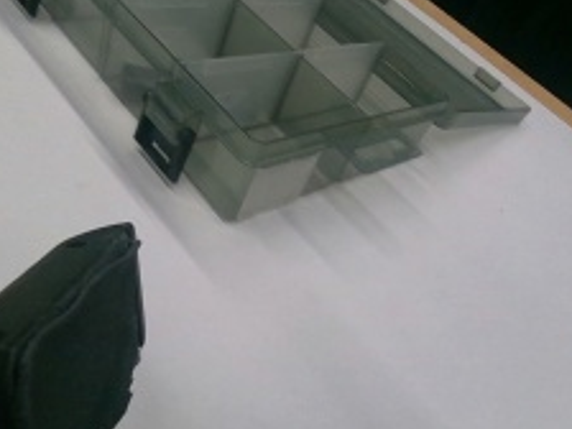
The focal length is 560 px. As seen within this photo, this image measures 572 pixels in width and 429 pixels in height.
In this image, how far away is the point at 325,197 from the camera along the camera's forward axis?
0.251 m

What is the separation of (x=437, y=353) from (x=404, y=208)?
0.265 feet

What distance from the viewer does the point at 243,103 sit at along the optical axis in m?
0.248

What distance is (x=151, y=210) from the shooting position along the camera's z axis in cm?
21.0

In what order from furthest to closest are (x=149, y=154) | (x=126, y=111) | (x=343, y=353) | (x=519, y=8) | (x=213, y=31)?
(x=519, y=8), (x=213, y=31), (x=126, y=111), (x=149, y=154), (x=343, y=353)

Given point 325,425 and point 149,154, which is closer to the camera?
point 325,425

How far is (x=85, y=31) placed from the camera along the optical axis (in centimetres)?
25.1

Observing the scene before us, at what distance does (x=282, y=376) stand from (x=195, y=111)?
0.098m

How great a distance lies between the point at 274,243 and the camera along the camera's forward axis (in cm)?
21.9

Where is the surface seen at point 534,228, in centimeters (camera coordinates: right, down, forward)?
(13.7, 0.8, 29.6)

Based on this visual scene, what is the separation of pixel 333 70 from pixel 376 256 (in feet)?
0.328

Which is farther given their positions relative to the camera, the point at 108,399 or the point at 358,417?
the point at 358,417

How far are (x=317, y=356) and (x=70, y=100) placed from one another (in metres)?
0.147

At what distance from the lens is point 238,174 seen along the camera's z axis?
0.661ft

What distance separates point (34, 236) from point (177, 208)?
5.1cm

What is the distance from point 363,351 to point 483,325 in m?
0.062

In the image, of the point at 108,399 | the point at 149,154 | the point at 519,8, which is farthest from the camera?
the point at 519,8

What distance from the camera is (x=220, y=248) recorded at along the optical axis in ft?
0.686

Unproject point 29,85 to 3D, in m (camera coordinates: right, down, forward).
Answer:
(-0.105, -0.053, 0.235)

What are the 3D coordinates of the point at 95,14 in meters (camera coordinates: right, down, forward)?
(-0.080, -0.085, 0.240)

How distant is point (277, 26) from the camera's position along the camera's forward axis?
0.986 feet

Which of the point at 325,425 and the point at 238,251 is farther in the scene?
the point at 238,251

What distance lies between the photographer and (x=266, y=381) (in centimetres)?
17.7
